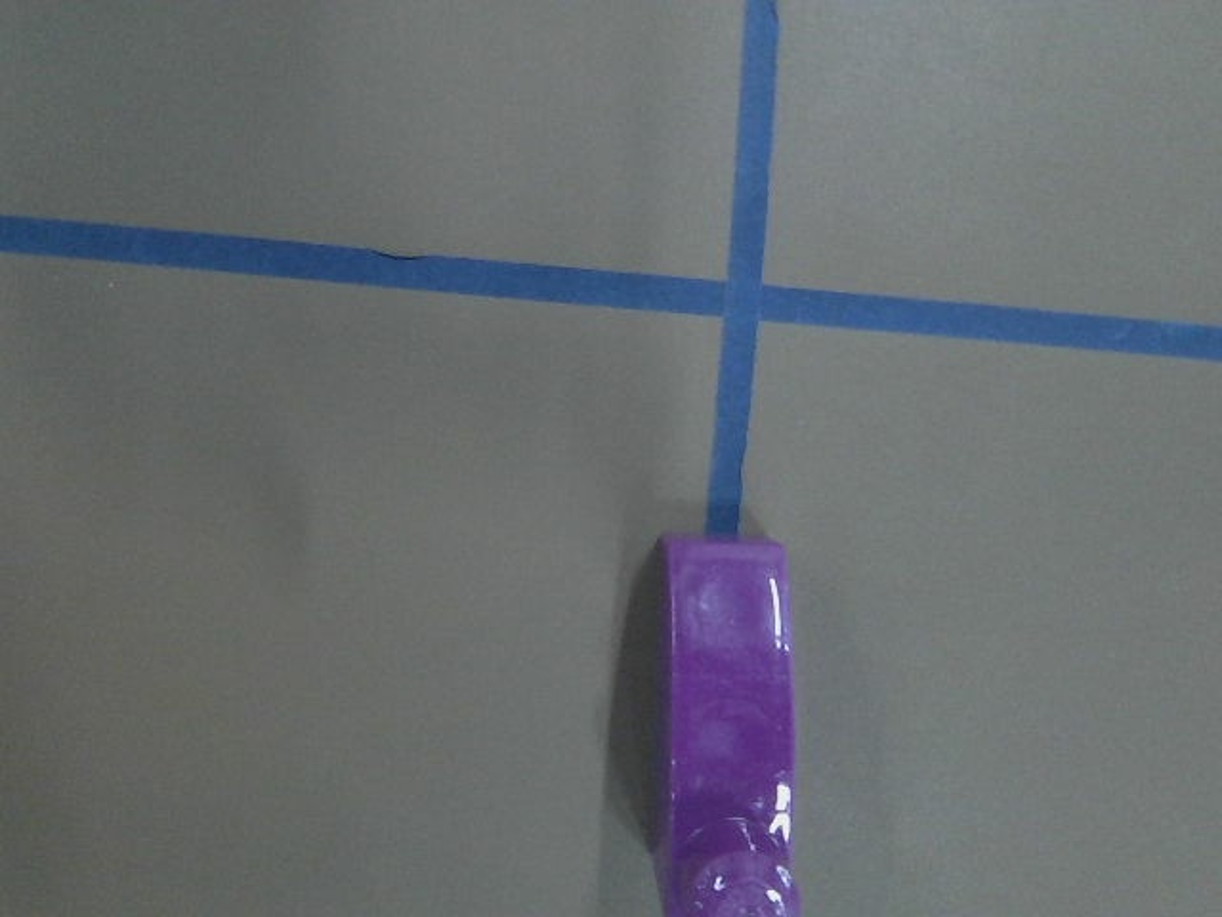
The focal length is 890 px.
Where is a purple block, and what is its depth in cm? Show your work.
Position in the image: (728, 782)
Opposite edges: (667, 726), (793, 726)
Apparent span = 793 - 667 = 126 px
Real span ~ 3.2 cm
Depth = focal length * real span / apparent span = 890 * 3.2 / 126 = 22.6 cm
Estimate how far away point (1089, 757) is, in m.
0.26
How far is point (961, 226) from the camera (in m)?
0.25
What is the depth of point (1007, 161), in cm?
25.1
